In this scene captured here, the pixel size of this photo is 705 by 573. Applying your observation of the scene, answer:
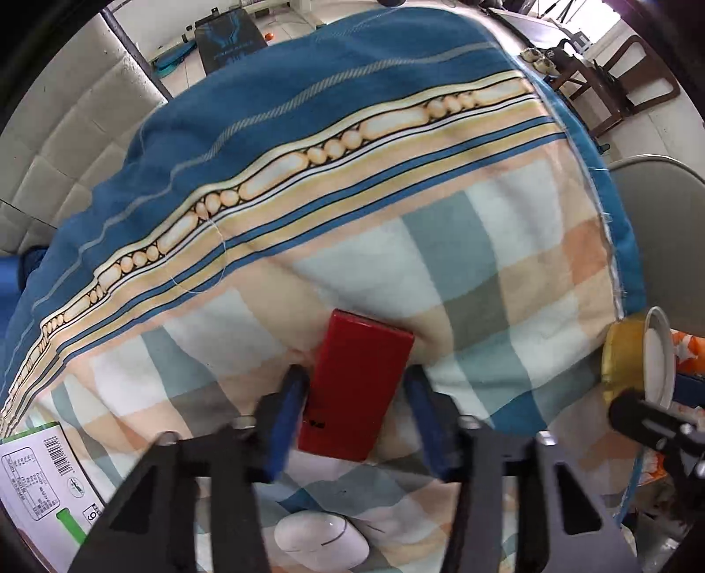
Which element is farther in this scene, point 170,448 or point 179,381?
point 179,381

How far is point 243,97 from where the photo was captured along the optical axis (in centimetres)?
8.3

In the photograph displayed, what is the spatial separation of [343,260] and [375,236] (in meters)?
0.014

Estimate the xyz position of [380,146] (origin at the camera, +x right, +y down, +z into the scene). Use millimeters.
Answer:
(9, -56, 87)

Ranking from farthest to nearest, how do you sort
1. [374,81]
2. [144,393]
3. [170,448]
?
[144,393] → [374,81] → [170,448]

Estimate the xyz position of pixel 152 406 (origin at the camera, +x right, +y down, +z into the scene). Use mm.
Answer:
(-104, 55, 102)

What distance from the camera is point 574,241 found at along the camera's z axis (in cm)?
9.4

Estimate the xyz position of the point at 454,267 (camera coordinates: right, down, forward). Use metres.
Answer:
(0.038, -0.012, 0.097)

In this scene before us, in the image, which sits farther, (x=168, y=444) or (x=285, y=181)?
(x=285, y=181)

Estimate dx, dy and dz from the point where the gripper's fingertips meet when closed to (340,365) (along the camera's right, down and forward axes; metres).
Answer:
(-0.005, -0.009, -0.029)

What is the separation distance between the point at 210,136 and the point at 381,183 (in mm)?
74

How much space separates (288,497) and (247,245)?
0.408ft

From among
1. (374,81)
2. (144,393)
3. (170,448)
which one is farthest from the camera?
(144,393)

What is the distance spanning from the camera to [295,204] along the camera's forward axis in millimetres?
91

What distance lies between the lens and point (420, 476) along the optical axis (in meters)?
0.111

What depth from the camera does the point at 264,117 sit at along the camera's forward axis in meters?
0.084

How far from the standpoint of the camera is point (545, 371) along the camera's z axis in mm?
111

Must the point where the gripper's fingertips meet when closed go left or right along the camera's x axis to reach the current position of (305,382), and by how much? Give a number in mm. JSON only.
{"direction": "left", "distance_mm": 20}

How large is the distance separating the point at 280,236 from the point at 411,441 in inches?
4.12

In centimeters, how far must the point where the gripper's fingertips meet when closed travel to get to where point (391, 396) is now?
3.0

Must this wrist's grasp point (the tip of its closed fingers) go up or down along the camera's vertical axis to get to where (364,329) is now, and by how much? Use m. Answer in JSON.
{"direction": "up", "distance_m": 0.024}

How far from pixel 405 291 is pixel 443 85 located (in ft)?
0.288

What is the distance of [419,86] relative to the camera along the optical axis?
0.081 m

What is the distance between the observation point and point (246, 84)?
0.269 ft

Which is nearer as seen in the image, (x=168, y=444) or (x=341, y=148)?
(x=168, y=444)

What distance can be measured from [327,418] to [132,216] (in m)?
0.129

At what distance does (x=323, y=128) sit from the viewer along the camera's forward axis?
0.279 feet
